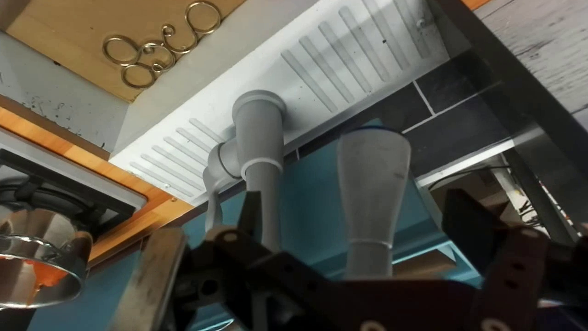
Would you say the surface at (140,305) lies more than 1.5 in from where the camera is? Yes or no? Yes
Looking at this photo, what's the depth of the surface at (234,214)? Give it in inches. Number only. 12.4
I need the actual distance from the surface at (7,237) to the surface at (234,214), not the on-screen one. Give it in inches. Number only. 7.5
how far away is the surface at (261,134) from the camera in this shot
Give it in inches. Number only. 10.8
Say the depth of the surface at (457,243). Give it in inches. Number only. 5.9
